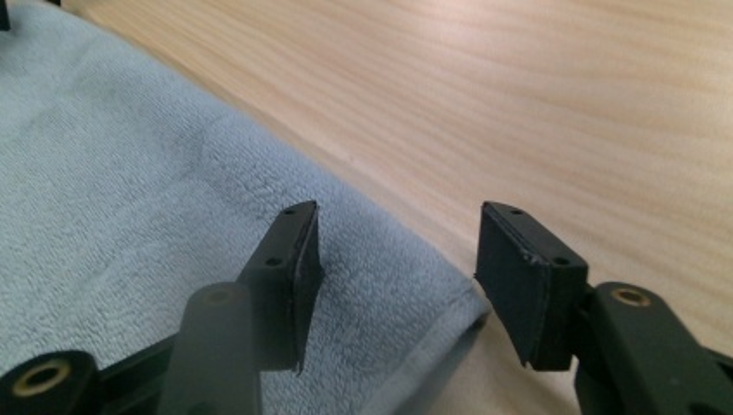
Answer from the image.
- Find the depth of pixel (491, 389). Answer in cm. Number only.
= 8.9
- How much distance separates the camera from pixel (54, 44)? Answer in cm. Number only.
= 22.7
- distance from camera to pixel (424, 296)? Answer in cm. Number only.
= 9.6
